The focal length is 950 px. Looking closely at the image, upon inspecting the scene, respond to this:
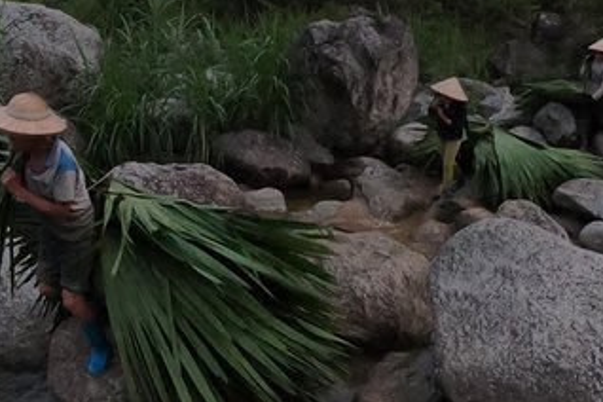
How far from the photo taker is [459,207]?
756 centimetres

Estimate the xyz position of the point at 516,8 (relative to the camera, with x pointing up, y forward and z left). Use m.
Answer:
(2.62, 12.92, -2.93)

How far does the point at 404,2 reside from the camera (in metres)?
13.4

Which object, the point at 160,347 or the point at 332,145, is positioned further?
the point at 332,145

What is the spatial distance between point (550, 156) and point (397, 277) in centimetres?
312

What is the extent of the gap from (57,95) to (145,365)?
4.51 metres

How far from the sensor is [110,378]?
4471 mm

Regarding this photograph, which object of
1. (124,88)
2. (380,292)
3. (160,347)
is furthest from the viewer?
(124,88)

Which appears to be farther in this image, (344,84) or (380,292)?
(344,84)

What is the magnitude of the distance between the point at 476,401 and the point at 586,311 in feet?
2.20

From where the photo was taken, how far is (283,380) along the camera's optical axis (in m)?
4.17

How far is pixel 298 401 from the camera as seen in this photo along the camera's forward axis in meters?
4.41

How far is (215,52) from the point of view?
8.45 m

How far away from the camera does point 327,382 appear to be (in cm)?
443

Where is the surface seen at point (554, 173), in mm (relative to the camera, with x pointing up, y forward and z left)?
(231, 7919, -2094)

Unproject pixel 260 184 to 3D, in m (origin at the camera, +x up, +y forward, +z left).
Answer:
(0.14, 8.16, 0.35)

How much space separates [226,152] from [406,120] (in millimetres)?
2216

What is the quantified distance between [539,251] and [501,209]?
80.5 inches

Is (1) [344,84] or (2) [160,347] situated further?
(1) [344,84]

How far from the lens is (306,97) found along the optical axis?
861 centimetres

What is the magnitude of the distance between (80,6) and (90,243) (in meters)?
7.80

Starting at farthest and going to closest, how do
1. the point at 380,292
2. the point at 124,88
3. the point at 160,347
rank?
the point at 124,88, the point at 380,292, the point at 160,347

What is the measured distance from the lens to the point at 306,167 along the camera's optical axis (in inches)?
331
